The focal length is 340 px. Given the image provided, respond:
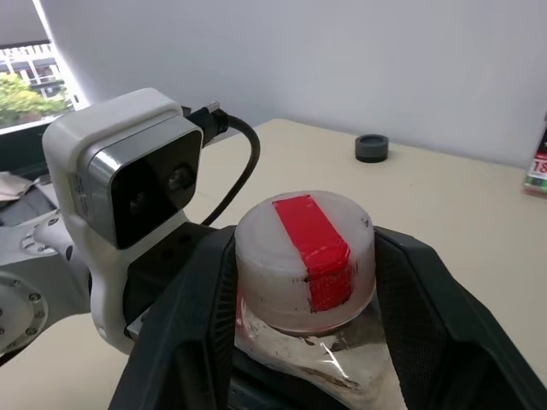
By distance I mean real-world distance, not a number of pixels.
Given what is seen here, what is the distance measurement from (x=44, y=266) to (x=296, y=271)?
0.488ft

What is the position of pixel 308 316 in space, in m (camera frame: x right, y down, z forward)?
(0.010, 0.029, 0.086)

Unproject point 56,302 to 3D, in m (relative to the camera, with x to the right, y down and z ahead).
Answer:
(-0.115, 0.053, 0.180)

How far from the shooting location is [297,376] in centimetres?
9.7

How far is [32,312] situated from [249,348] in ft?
0.46

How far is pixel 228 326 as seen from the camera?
0.246 ft

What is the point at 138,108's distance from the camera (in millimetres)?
111

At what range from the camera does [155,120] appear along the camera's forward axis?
11.3 centimetres

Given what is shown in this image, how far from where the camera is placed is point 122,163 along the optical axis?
0.322 feet

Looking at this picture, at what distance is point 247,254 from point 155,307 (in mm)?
26

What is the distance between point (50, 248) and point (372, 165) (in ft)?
1.79

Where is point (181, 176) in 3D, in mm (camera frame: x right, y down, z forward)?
(-33, -11, 128)

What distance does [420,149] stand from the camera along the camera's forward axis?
0.65 meters

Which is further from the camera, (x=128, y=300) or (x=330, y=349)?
(x=128, y=300)

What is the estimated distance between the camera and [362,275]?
8.6 centimetres

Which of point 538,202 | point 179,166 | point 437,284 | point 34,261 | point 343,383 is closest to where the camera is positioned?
point 437,284

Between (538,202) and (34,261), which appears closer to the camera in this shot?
(34,261)

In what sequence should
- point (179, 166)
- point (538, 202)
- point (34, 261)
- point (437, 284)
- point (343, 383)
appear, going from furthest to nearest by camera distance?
point (538, 202), point (34, 261), point (179, 166), point (343, 383), point (437, 284)

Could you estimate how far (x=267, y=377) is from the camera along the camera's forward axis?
10.4 cm

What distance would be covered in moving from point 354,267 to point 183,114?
0.08 metres

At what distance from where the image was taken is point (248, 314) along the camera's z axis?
0.327ft

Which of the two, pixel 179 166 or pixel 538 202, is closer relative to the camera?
pixel 179 166
